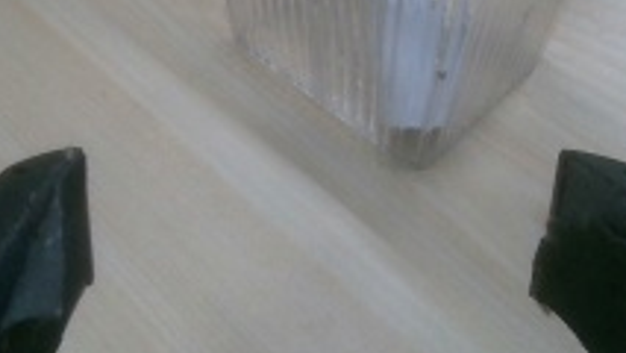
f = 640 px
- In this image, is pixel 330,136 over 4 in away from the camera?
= Yes.
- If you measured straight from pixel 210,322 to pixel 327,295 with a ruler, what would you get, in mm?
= 37
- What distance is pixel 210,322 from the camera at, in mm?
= 196
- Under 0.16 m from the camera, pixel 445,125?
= No.
